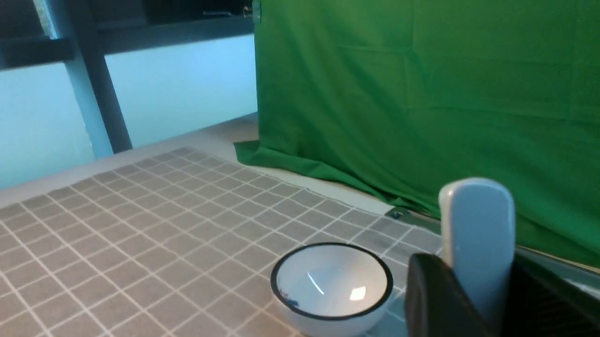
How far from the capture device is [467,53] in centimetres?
50.9

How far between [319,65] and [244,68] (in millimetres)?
1085

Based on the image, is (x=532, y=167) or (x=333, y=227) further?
(x=333, y=227)

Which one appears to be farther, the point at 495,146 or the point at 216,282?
the point at 495,146

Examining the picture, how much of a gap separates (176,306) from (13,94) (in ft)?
3.532

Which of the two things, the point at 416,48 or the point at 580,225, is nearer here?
the point at 580,225

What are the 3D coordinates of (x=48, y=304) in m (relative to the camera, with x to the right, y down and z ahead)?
(-0.273, 0.135, 0.449)

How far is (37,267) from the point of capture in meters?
0.510

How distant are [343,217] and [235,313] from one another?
221mm

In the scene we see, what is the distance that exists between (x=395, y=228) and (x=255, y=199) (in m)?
0.219

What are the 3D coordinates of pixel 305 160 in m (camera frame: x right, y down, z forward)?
(-0.004, -0.027, 0.719)

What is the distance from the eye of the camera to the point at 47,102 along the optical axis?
4.139ft

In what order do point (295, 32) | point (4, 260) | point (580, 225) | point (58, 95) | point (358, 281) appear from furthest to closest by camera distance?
point (58, 95) → point (295, 32) → point (4, 260) → point (580, 225) → point (358, 281)

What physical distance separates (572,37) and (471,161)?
0.570ft

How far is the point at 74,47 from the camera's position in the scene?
4.171 ft

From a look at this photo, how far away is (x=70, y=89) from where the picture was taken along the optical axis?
1301mm

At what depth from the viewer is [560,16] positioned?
43.8 cm

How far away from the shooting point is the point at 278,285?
0.394 meters

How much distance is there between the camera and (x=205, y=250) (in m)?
0.532

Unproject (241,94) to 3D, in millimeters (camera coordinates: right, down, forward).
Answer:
(-266, -329, 1698)

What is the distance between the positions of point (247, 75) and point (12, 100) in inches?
31.28

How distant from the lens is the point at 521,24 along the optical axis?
1.519 ft

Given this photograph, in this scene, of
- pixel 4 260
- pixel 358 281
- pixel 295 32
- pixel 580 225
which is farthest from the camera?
pixel 295 32
